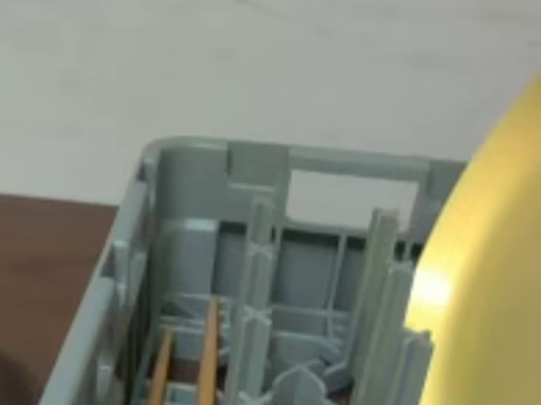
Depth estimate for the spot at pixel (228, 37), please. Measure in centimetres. around 57.5 cm
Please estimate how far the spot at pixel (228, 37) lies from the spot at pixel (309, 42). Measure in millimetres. around 47 mm
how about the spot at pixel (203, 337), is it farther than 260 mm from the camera yes
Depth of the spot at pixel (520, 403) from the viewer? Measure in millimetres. around 336 mm
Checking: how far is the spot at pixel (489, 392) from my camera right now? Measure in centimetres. around 36.0 cm
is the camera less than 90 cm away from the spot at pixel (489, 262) yes
